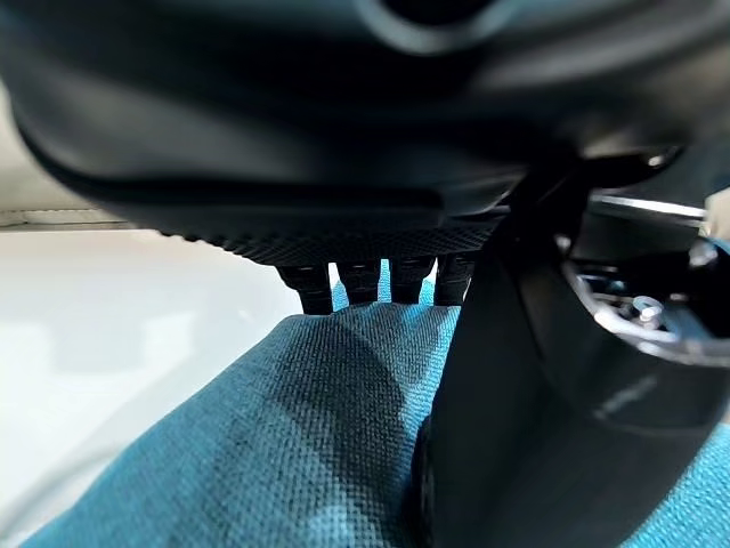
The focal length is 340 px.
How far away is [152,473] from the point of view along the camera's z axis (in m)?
0.081

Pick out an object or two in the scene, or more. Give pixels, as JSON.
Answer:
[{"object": "cloth", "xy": [307, 445]}]

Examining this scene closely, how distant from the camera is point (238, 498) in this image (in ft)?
0.244

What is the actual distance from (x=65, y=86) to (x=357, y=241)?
5.2 cm

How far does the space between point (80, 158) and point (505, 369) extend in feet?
0.259

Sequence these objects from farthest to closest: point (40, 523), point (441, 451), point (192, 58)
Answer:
point (40, 523)
point (441, 451)
point (192, 58)

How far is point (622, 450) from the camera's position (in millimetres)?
52

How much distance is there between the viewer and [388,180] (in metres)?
0.060

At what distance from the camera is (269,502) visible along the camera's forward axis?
0.077 metres

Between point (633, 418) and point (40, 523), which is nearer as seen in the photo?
point (633, 418)

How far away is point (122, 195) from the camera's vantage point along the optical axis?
0.200ft

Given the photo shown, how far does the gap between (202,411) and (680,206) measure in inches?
4.33

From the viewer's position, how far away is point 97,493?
0.268 feet

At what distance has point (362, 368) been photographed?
10.1cm

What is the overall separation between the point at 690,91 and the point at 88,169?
0.094 meters

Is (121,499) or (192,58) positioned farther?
(121,499)

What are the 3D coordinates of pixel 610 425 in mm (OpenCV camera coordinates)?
(33, 20, 50)

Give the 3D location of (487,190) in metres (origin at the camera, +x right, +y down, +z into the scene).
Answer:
(0.019, -0.018, 0.063)
